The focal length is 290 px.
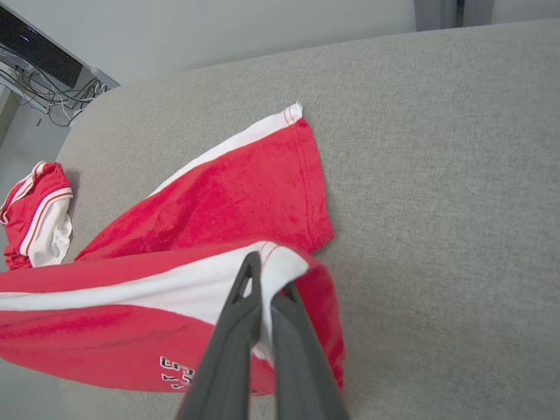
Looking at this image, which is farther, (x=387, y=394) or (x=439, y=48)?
(x=439, y=48)

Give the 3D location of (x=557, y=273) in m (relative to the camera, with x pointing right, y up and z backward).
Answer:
(0.149, -0.034, -0.156)

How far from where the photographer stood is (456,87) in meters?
0.225

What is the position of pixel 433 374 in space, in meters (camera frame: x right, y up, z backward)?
(0.087, -0.094, -0.160)

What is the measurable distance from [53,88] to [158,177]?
1.478 meters

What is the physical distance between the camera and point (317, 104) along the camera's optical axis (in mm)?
274

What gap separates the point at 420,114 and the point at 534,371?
177 mm

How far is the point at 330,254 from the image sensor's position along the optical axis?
0.211m

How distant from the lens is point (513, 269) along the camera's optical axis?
16.5 cm

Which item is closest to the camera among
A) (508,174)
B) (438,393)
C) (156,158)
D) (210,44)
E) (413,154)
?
(438,393)

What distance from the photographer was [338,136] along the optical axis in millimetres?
248

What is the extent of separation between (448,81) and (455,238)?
126 mm

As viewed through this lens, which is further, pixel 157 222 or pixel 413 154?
pixel 157 222

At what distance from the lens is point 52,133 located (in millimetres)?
1466

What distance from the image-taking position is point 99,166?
0.415 m

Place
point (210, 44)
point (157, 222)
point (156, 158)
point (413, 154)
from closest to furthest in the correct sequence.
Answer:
1. point (413, 154)
2. point (157, 222)
3. point (156, 158)
4. point (210, 44)

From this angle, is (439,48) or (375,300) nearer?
(375,300)

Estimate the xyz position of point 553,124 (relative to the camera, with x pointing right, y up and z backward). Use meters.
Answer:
(0.170, 0.053, -0.187)

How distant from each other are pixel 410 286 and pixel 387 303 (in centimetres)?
1.8

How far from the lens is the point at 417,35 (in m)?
0.271

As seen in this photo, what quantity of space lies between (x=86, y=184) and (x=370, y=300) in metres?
0.431

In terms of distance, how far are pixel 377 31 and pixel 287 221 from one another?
1.569 ft

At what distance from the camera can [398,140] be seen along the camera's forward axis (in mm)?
225
